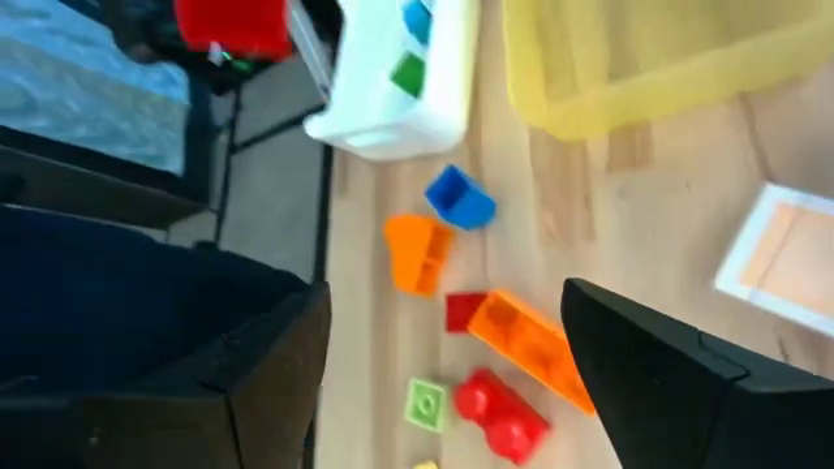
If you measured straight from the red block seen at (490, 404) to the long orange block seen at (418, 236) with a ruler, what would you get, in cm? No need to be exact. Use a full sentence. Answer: Between the red block seen at (490, 404) and the long orange block seen at (418, 236), the distance is 14 centimetres.
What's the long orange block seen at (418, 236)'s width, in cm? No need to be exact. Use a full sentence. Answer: To fit around the long orange block seen at (418, 236), the fingers should spread 5 centimetres.
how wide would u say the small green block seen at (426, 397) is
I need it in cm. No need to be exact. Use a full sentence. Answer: For the small green block seen at (426, 397), the width is 3 centimetres.
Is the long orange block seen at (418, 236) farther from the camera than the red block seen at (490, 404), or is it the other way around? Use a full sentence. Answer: In this photo, of the long orange block seen at (418, 236) and the red block seen at (490, 404), the more distant one is the long orange block.
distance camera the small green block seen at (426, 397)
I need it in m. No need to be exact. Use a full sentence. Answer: Relative to the camera, the small green block seen at (426, 397) sits at a depth of 0.32 metres.
